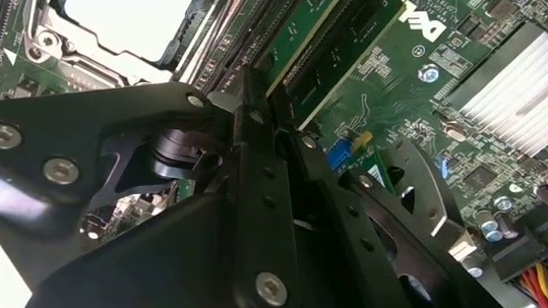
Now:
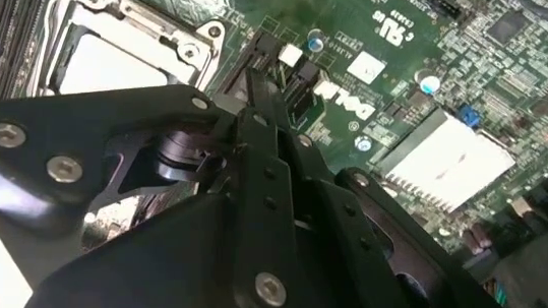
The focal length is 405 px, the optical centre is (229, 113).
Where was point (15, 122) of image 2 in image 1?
on the gripper
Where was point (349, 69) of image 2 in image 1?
out of view
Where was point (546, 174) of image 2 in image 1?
out of view
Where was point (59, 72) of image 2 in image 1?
out of view
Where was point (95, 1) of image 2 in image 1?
out of view
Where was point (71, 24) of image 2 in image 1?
out of view
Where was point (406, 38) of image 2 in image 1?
out of view
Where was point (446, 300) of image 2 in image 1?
on the gripper
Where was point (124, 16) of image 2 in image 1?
out of view
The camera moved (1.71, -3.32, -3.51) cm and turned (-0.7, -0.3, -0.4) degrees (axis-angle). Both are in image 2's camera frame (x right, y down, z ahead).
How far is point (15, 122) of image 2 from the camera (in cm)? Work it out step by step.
Match in image 1: it moves with the camera, so can't triangulate
Estimated depth ≈ 7.8 cm
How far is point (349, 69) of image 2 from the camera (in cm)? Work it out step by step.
Match in image 1: out of view, so can't triangulate
Estimated depth ≈ 18.2 cm
